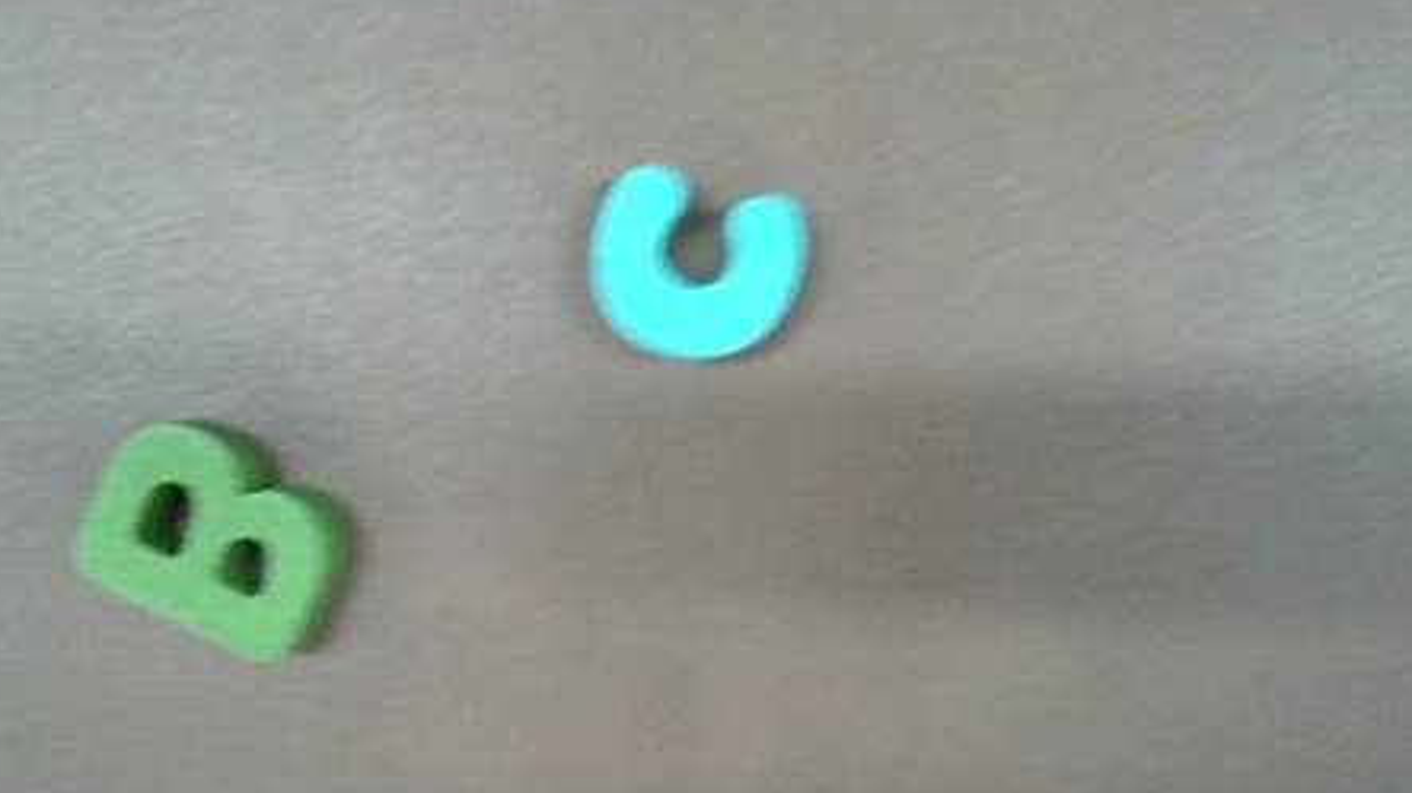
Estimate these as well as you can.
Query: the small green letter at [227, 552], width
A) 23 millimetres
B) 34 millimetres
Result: B
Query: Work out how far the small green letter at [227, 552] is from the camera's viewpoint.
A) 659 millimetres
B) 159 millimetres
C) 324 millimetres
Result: B
